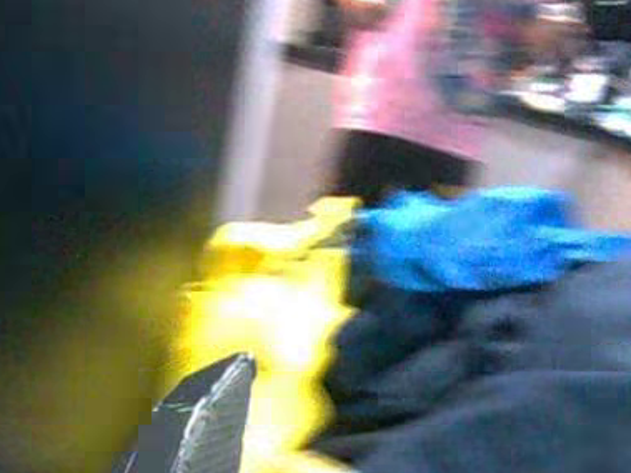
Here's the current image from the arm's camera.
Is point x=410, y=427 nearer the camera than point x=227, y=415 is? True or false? False.
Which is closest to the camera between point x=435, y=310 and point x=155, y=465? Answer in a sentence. It's point x=155, y=465.
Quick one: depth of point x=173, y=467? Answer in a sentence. I'd say 7.7 cm.
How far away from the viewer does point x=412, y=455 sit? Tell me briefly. Somewhere near 21.0 cm.
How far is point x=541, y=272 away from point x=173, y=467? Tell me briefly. 24.7 cm
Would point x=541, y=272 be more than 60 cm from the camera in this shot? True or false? False.
